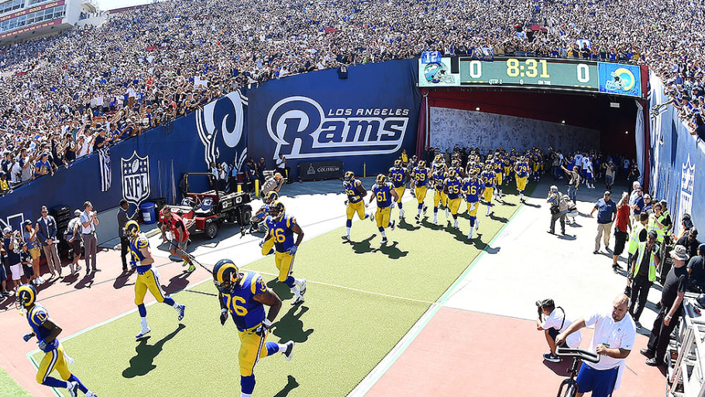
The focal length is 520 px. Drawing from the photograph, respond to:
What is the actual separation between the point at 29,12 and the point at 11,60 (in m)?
16.2

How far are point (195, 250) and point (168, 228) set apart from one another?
3.41ft

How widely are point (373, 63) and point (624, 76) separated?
36.4ft

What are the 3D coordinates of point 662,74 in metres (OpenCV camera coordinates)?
(12.28, -4.93, 20.89)

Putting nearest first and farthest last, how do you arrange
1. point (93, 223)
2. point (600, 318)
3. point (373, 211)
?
point (600, 318)
point (93, 223)
point (373, 211)

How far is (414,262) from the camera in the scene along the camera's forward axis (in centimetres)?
1307

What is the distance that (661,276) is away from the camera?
31.1 feet

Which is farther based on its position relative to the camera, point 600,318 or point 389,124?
point 389,124

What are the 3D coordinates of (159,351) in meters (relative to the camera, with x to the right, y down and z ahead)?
(-3.23, 2.56, 8.55)

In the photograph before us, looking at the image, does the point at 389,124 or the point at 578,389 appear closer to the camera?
the point at 578,389

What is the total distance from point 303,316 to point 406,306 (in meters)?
2.06

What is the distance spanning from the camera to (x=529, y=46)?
26.4 metres

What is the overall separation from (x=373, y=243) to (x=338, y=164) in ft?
38.3

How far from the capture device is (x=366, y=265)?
1280 centimetres

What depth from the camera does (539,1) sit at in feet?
150

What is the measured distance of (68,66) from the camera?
40821mm

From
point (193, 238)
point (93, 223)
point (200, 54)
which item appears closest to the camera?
point (93, 223)

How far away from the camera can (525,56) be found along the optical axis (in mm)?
23930

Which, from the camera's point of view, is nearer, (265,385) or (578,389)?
(578,389)

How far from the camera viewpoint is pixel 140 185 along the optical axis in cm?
1755

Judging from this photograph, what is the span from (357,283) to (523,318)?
3.57m

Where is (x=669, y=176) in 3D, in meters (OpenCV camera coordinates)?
(8.83, -0.62, 14.71)

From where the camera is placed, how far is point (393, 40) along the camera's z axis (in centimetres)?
3253
